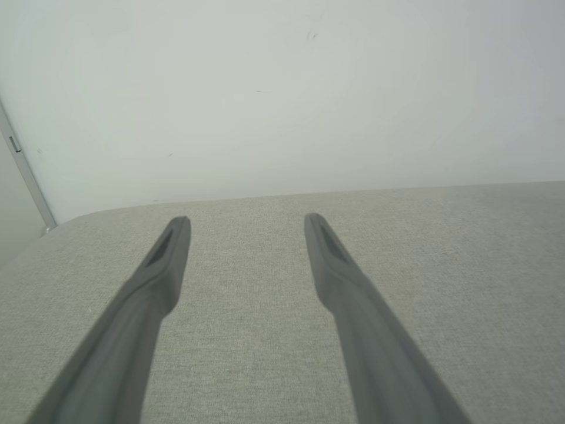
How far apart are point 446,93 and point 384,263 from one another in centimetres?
46.5

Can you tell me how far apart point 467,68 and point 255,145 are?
1.478 feet

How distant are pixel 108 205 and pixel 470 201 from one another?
753mm

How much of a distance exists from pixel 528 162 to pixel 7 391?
3.085 feet

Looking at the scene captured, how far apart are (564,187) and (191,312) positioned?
0.596m

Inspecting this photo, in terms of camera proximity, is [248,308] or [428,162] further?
[428,162]

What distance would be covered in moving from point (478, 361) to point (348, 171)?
1.610ft

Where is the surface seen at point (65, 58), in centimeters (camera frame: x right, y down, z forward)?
(-43.6, -31.0, 53.2)

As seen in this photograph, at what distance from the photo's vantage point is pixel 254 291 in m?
0.287

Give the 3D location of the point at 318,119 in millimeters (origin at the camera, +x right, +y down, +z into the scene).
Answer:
(75, -194, 612)

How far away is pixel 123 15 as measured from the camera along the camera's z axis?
506 mm

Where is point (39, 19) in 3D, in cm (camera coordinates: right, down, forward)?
(-46.9, -37.4, 49.5)

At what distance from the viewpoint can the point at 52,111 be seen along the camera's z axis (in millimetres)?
579

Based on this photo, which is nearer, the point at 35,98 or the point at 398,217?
the point at 398,217

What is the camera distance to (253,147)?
63.4 cm

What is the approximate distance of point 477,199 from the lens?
17.47 inches

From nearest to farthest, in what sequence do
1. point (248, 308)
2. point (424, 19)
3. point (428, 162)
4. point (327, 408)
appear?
1. point (327, 408)
2. point (248, 308)
3. point (424, 19)
4. point (428, 162)

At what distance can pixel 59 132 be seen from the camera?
600 millimetres

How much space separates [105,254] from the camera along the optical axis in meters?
0.361

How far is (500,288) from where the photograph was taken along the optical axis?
278mm

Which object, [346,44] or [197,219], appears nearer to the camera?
[197,219]

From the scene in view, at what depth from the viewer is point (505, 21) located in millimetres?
541

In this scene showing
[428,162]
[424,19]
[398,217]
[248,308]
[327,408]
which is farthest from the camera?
[428,162]
